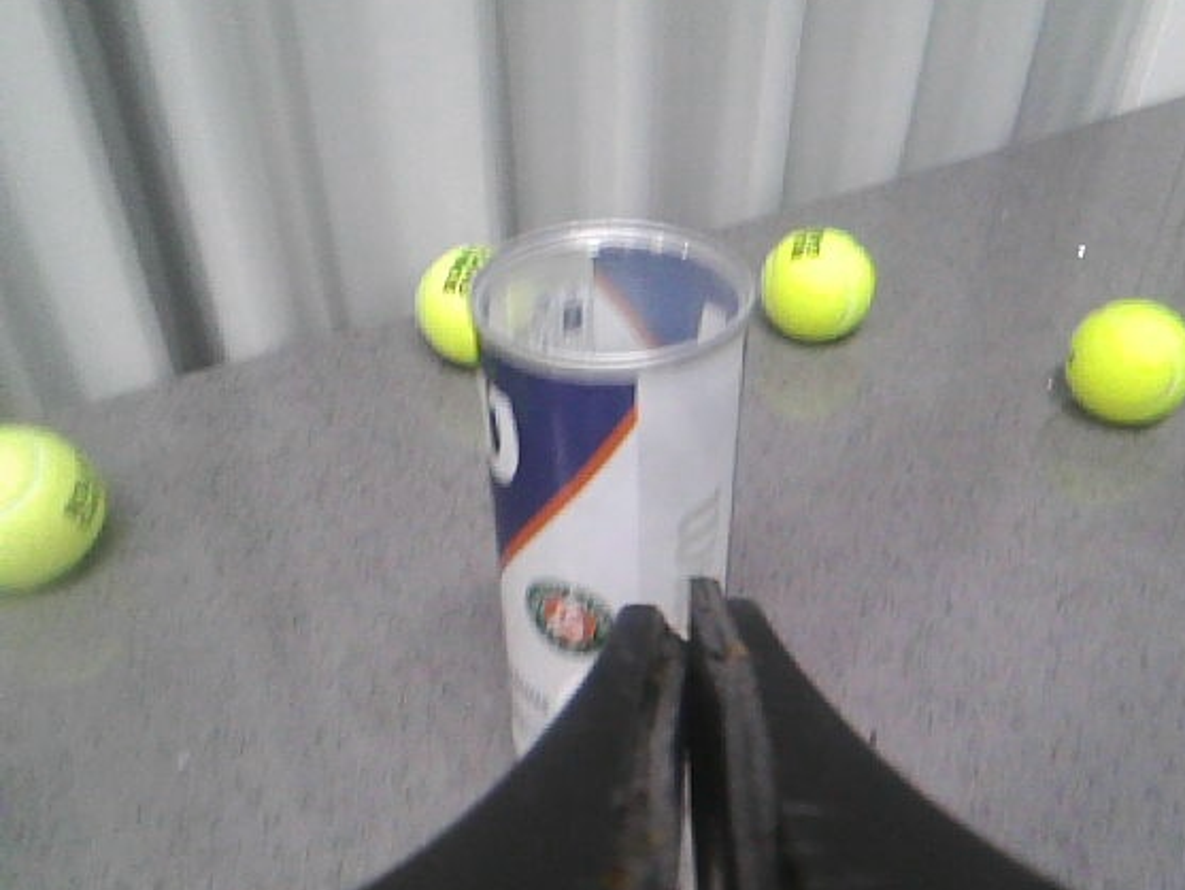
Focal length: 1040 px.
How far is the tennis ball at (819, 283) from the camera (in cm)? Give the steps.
Actual size ≈ 6.6 cm
Edges: (819, 228), (819, 341)
Size in pixels = 341 - 228 = 113 px
Depth = focal length × actual size / size in pixels = 1040 × 6.6 / 113 = 60.7 cm
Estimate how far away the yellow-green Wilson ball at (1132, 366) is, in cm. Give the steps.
Actual size ≈ 6.7 cm
Edges: (1132, 299), (1132, 424)
Size in pixels = 424 - 299 = 125 px
Depth = focal length × actual size / size in pixels = 1040 × 6.7 / 125 = 55.7 cm
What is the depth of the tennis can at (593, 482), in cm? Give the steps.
Actual size ≈ 6.6 cm
Edges: (492, 492), (732, 470)
Size in pixels = √((732 - 492)² + (492 - 470)²) = 241 px
Depth = focal length × actual size / size in pixels = 1040 × 6.6 / 241 = 28.5 cm
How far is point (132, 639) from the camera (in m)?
0.44
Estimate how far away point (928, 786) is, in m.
0.40
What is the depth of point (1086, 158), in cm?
87.1
